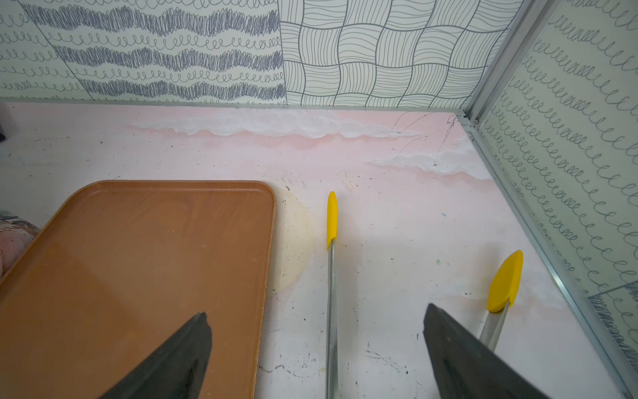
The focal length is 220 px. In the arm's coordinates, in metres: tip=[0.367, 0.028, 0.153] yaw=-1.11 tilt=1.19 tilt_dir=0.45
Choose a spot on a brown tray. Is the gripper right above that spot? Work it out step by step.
Brown tray: pixel (145, 254)
Spot straight below the gripper: (312, 366)
Error right in the picture: about -0.193 m
Error up in the picture: about 0.095 m
Picture right, in the arm's axes = (cos(yaw), sin(yaw)) = (cos(-1.11), sin(-1.11)) = (0.445, -0.896)
Picture up, in the arm's axes = (-sin(yaw), cos(yaw)) = (0.896, 0.445)
Move = error right * picture right + error up * picture up = -0.193 * (0.445, -0.896) + 0.095 * (0.896, 0.445) = (-0.001, 0.215) m
Goal = tip + move = (0.367, 0.028) + (-0.001, 0.215) = (0.366, 0.243) m
Distance to move = sqrt((-0.001)^2 + 0.215^2) = 0.215 m
Lined up (within 0.02 m)? 0.215 >= 0.02, so no
